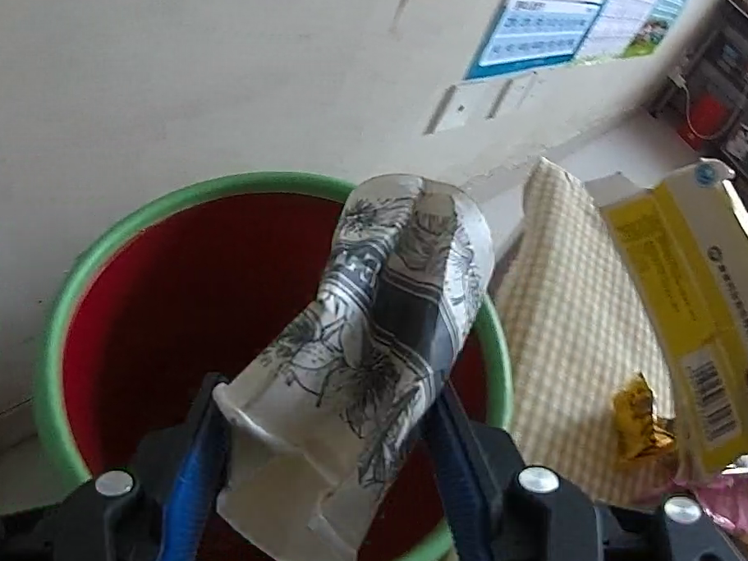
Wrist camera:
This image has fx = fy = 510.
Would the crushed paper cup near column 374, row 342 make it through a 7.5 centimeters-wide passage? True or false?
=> true
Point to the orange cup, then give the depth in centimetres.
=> no orange cup in this image
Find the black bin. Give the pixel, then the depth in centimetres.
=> no black bin visible
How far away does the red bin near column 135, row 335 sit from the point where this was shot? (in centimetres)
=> 32.7
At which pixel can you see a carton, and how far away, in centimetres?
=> column 700, row 309, 14.9 centimeters
